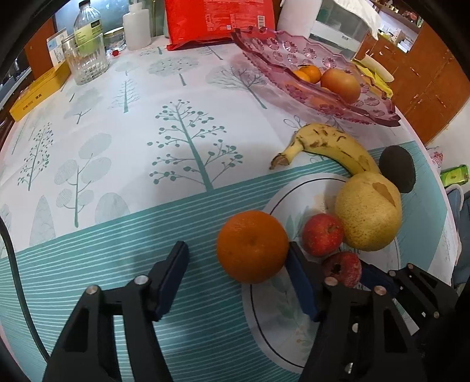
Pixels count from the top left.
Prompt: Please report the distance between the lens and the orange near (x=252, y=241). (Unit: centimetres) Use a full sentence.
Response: From where the picture was taken, the orange near (x=252, y=241) is about 10 cm away.

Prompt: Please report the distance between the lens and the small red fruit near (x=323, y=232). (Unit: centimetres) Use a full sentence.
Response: From where the picture was taken, the small red fruit near (x=323, y=232) is about 12 cm away.

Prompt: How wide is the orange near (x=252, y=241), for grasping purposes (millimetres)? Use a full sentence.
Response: The breadth of the orange near (x=252, y=241) is about 44 mm.

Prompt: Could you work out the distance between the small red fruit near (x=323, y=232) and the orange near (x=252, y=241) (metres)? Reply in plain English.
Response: Straight-line distance, the small red fruit near (x=323, y=232) to the orange near (x=252, y=241): 0.06 m.

